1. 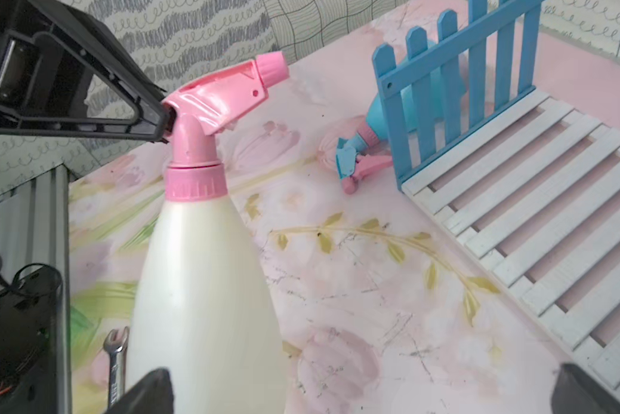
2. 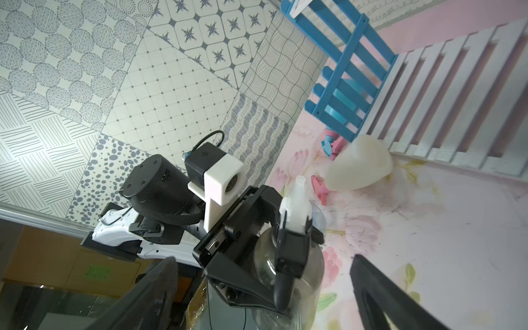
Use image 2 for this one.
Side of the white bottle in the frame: right.
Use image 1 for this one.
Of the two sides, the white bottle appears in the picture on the left.
